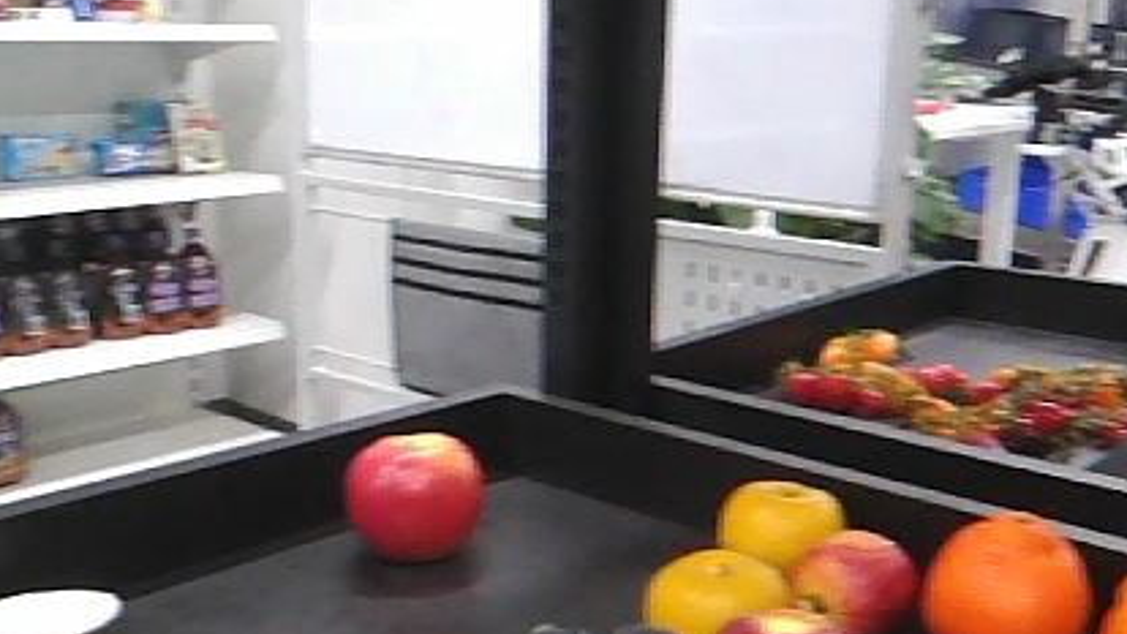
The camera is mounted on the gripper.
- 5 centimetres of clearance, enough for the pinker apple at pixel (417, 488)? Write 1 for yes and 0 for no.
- 0
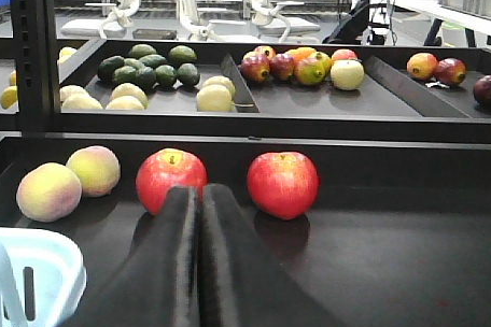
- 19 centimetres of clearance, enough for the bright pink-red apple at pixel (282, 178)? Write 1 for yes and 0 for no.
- 1
